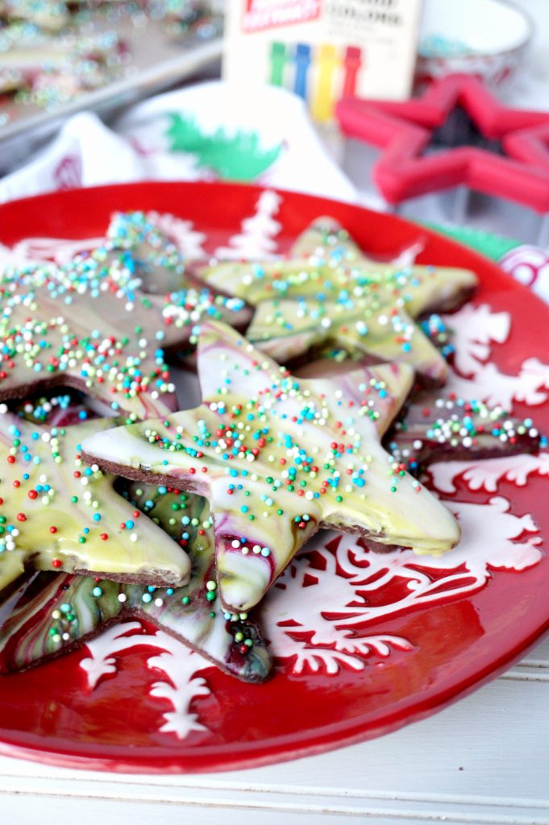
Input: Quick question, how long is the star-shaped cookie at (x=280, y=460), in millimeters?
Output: About 90 millimetres.
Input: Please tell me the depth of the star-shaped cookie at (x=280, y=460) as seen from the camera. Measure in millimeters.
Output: About 306 millimetres.
